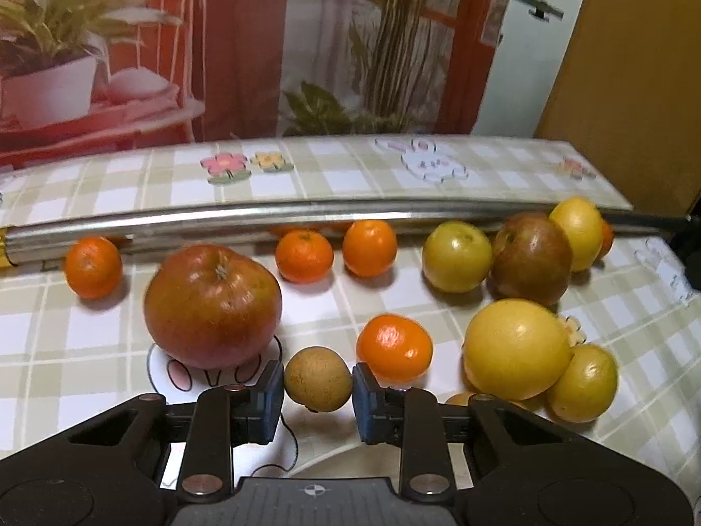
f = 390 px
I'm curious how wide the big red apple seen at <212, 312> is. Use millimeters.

61mm

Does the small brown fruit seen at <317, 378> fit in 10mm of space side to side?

no

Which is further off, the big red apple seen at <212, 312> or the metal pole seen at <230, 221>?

the metal pole

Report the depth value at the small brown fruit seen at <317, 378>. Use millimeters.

127mm

